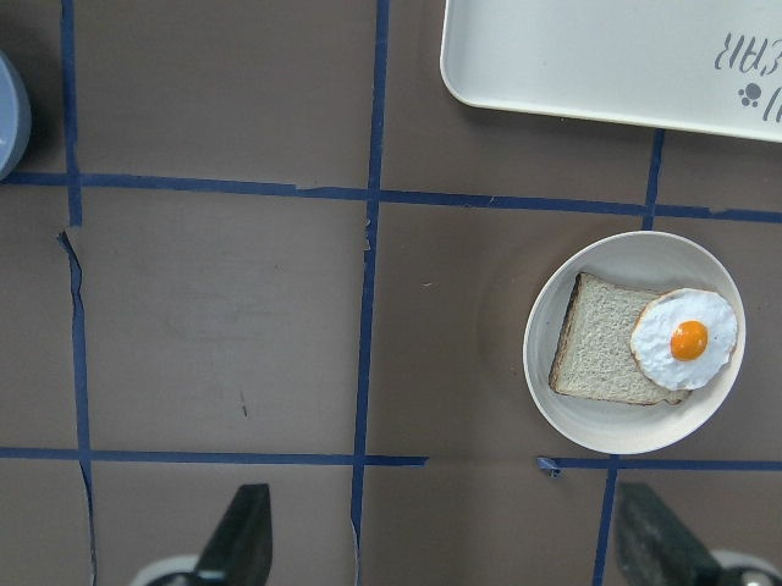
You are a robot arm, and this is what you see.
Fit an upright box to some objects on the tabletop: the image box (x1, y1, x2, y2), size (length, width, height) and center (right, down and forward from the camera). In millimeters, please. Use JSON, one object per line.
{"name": "white bowl", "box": [523, 232, 745, 454], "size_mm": [195, 192, 25], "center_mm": [211, 45, 501]}

